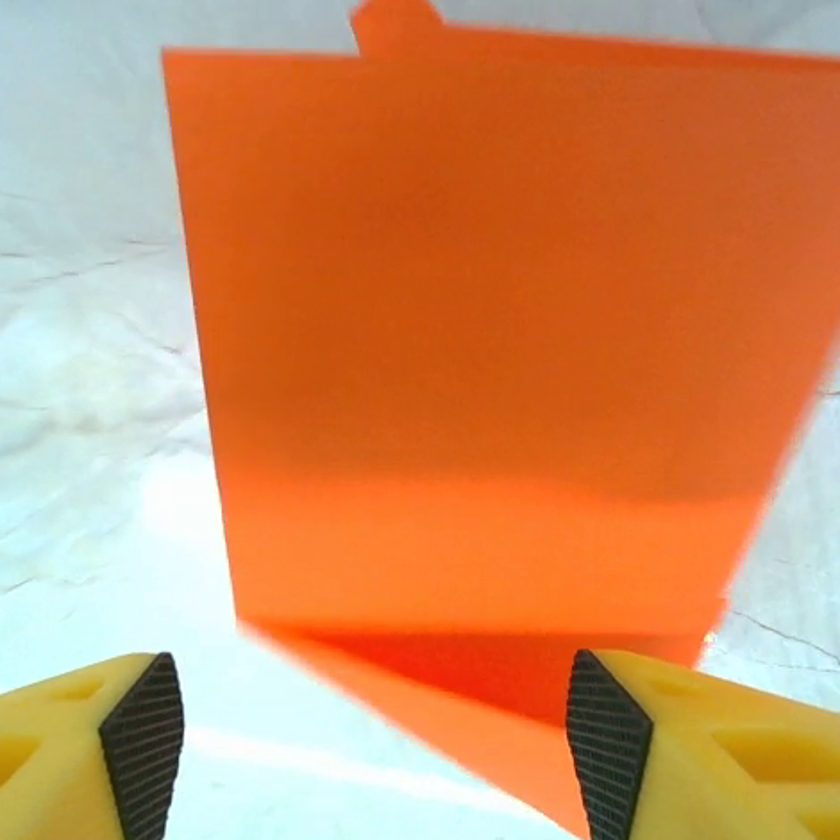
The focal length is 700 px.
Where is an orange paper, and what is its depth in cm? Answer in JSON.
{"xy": [528, 285], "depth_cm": 14.8}
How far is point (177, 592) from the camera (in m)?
0.188
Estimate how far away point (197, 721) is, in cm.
20.1
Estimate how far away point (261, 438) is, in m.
0.169
